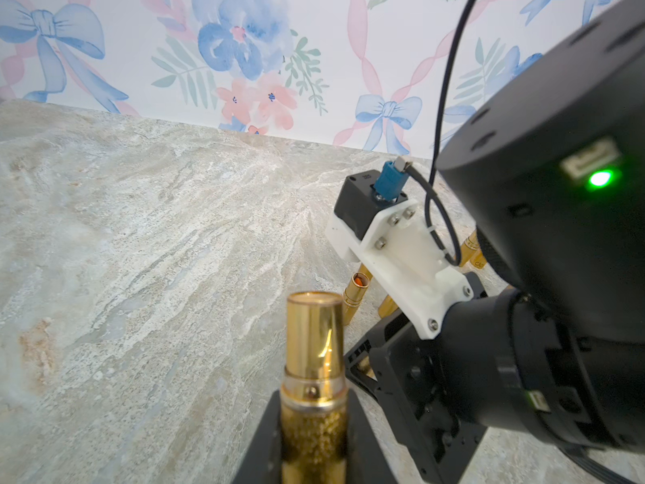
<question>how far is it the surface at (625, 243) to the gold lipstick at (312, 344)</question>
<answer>7.0 centimetres.</answer>
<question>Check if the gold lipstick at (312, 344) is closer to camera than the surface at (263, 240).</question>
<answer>Yes.</answer>
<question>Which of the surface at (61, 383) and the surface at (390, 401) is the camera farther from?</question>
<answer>The surface at (61, 383).</answer>
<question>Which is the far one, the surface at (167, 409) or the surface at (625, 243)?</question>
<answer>The surface at (167, 409).</answer>
